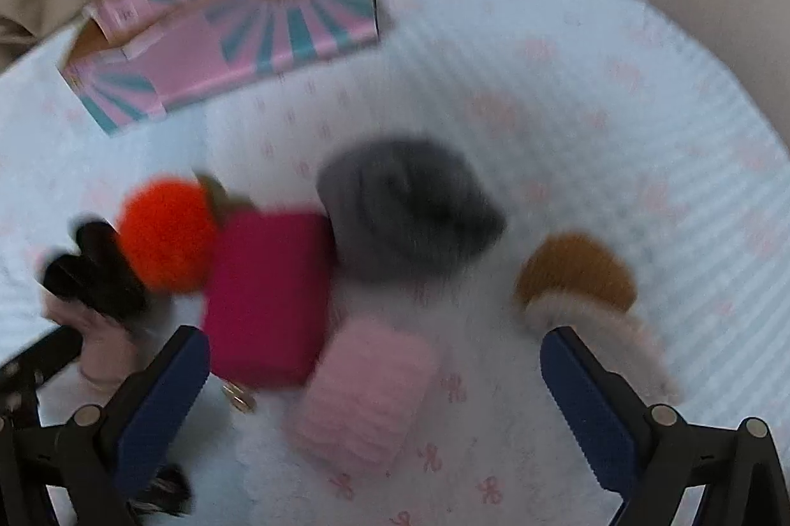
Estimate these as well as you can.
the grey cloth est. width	8 centimetres
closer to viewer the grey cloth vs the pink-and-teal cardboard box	The grey cloth
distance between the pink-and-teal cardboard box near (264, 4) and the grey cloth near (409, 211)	24 centimetres
